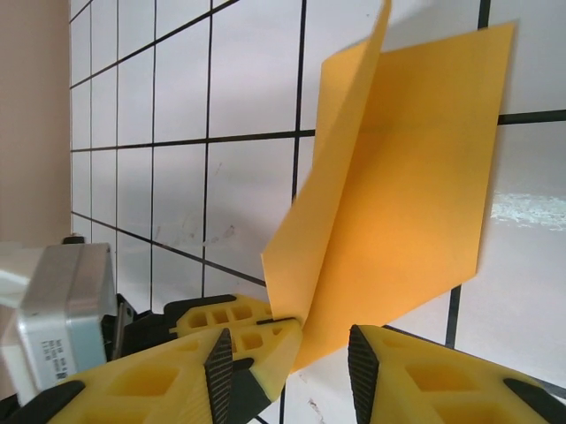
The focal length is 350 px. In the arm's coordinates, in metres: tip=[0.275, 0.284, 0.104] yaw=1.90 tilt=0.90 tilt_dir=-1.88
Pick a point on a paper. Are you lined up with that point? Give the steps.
Paper: at (378, 236)
Going straight down, the gripper lands at: (436, 292)
Gap right in the picture ≈ -0.028 m
Gap up in the picture ≈ 0.024 m
Picture right, in the arm's axes = (cos(yaw), sin(yaw)) = (cos(1.90), sin(1.90)) = (-0.323, 0.946)
Picture up, in the arm's axes = (-sin(yaw), cos(yaw)) = (-0.946, -0.323)
Move = gap right × picture right + gap up × picture up = -0.028 × (-0.323, 0.946) + 0.024 × (-0.946, -0.323) = (-0.014, -0.034) m
Target = tip + move = (0.275, 0.284) + (-0.014, -0.034) = (0.261, 0.250) m
Length of the move = √((-0.014)² + (-0.034)²) = 0.037 m
Lined up (within 0.02 m)? 0.037 ≥ 0.02, so no
